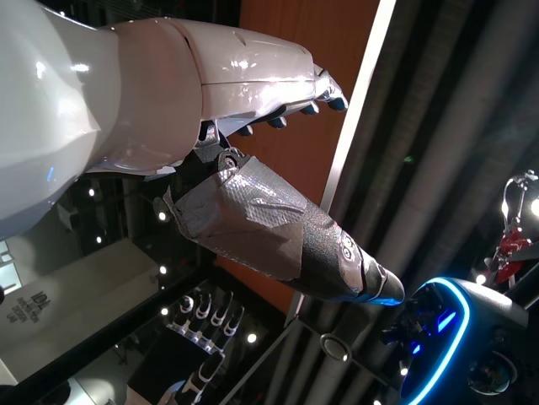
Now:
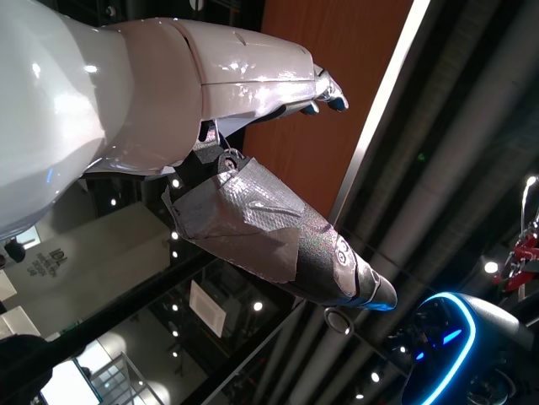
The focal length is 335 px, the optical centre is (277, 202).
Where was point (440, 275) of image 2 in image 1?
hidden
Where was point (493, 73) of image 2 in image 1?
[464, 92]
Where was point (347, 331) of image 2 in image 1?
[345, 357]
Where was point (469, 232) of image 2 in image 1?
[458, 246]
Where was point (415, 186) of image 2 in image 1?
[401, 205]
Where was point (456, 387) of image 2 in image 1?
[456, 372]
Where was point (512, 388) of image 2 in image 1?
[513, 371]
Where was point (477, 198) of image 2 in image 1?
[462, 212]
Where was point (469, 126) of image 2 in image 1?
[447, 143]
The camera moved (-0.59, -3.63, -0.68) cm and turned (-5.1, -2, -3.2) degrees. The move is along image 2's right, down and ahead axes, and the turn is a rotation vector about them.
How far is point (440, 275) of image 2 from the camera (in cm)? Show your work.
In image 1: hidden, so can't triangulate
Depth ≈ 283.7 cm
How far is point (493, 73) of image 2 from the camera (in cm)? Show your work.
In image 1: (464, 92)
Lens distortion: small
With the camera's turn undone = (464, 92) rotated by (5.1, 2, 3.2) degrees = (493, 67)
Shift in y = 67 − 73 = -6 px, too small to triangulate
Depth ≈ 215.3 cm
